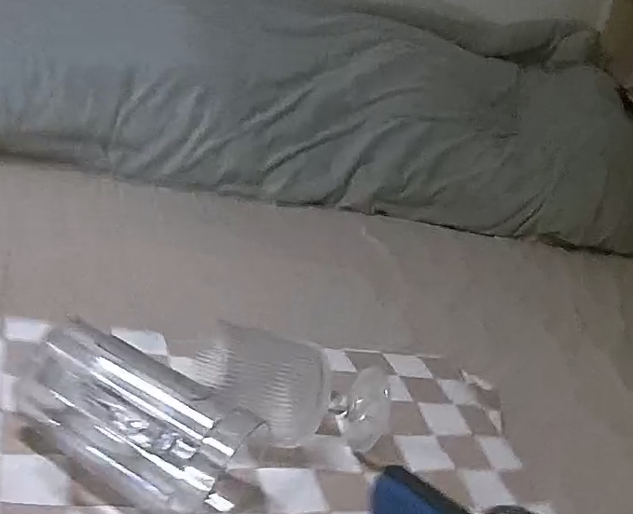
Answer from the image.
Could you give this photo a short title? Glassware on a checkered cloth
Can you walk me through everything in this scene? Two clear glass vessels, a smooth cylindrical one and a ribbed one with a stem and round foot, lie on their sides on a brown and white checkered cloth. The cloth rests on a plain beige-grey surface, with a dark blue and black object at the bottom edge. Behind it all, a wrinkled grey-green fabric stretches across the top of the view.
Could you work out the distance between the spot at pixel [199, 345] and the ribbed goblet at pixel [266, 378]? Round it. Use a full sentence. The 3D distance between the spot at pixel [199, 345] and the ribbed goblet at pixel [266, 378] comes to 12cm.
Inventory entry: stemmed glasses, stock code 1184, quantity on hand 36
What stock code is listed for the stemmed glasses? 1184
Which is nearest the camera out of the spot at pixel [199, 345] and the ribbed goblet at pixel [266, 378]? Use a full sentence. Between the spot at pixel [199, 345] and the ribbed goblet at pixel [266, 378], the one that comes first in depth is the ribbed goblet at pixel [266, 378].
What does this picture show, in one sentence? Clear glassware lies on its side on a checkered cloth, with rumpled grey-green bedding or similar fabric behind it.
